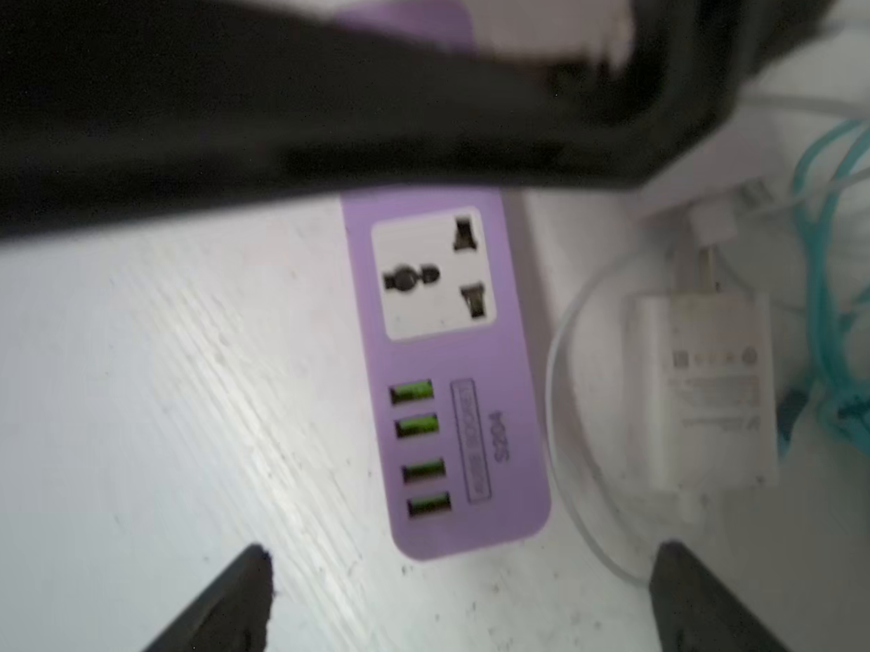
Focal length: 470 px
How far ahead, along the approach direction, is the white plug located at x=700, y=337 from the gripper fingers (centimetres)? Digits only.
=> 7.2
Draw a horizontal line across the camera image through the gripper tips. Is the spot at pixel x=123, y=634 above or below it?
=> below
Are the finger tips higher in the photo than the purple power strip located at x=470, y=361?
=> no
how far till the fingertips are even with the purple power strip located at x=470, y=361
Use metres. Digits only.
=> 0.058
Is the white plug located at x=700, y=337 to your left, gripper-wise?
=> no
